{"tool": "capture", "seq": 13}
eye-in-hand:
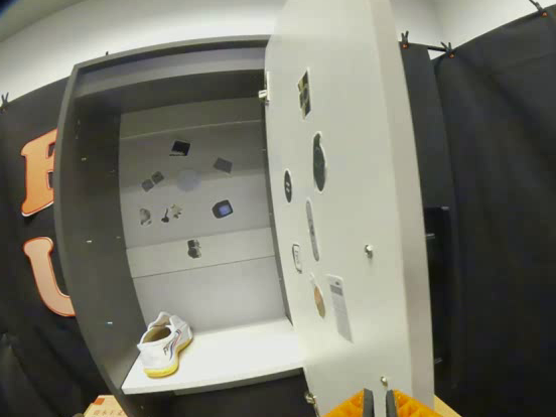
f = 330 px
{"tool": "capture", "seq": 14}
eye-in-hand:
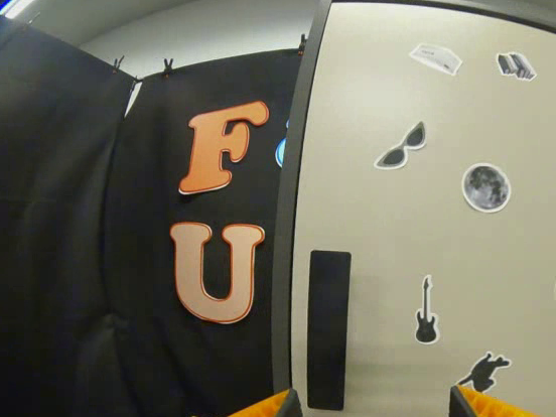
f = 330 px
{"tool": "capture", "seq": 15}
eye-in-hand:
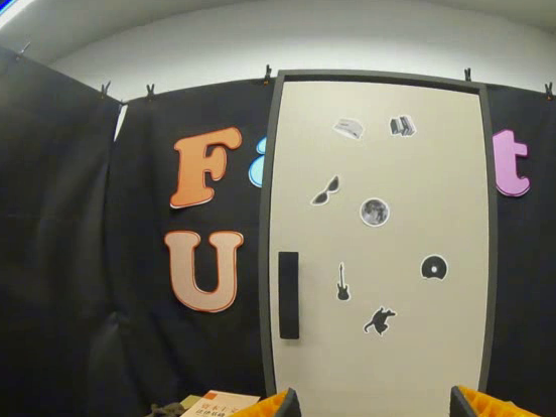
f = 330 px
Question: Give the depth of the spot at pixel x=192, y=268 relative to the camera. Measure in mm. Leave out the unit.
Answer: 1058

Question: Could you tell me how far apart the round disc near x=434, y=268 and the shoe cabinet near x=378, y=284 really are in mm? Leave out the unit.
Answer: 89

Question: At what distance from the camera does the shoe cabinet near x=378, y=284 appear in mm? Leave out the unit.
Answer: 441

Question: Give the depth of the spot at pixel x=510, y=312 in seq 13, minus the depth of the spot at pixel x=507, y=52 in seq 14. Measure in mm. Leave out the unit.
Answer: 578

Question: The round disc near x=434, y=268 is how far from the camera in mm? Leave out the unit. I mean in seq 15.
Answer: 430

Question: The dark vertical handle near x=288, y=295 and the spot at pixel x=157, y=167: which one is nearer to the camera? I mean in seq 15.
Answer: dark vertical handle near x=288, y=295

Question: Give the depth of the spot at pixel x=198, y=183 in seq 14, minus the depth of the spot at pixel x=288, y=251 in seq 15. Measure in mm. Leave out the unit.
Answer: 452

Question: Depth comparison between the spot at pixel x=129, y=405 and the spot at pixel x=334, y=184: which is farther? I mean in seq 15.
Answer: spot at pixel x=129, y=405

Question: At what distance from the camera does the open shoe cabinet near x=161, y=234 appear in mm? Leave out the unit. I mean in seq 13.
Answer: 736

